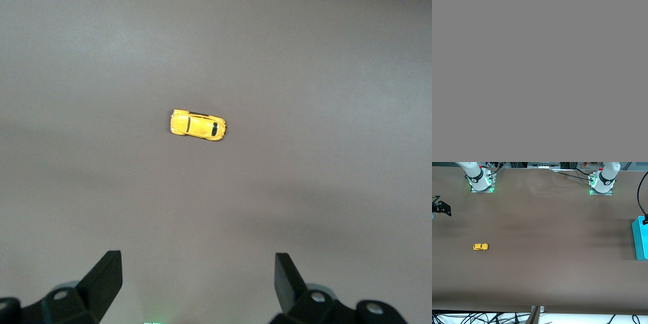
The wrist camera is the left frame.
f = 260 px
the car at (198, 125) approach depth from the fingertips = 33.7 centimetres
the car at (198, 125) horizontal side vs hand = left
